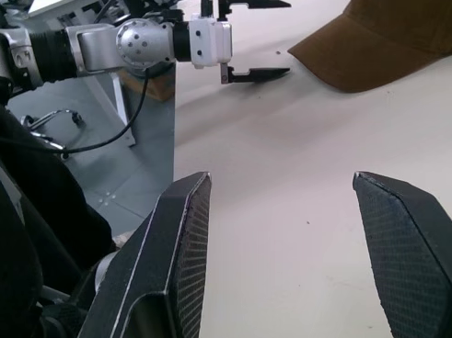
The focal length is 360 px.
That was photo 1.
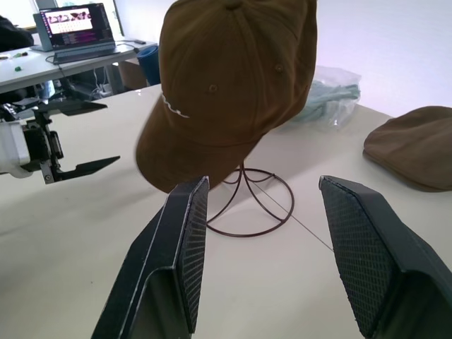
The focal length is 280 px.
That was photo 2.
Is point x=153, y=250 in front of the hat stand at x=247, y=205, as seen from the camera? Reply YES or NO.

YES

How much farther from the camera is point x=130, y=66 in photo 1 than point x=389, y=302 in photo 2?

15.1in

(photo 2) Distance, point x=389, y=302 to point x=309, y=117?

23.6in

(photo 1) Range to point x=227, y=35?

15.7in

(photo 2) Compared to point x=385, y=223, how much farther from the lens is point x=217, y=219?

14.0in

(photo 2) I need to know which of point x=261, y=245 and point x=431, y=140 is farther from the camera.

point x=431, y=140

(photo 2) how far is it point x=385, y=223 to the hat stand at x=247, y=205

15.1in

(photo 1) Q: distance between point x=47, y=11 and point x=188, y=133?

38.8in

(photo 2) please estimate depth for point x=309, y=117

24.4in

